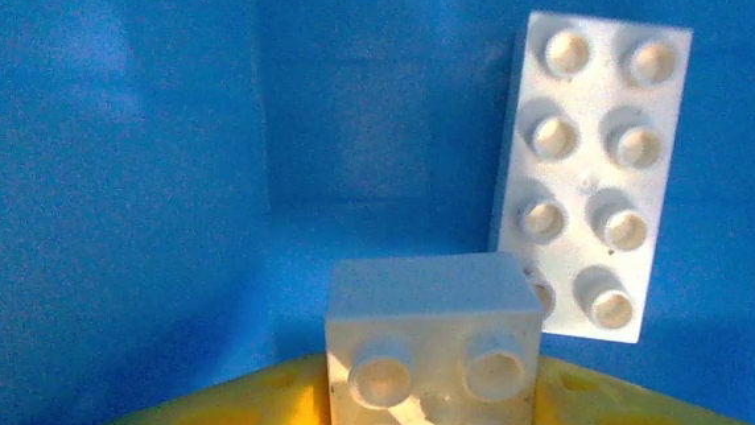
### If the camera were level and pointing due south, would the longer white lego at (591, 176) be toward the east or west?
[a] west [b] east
a

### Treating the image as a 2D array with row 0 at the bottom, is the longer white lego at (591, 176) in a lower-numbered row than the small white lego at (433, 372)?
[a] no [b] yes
a

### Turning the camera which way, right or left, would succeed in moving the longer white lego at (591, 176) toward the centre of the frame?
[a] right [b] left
a

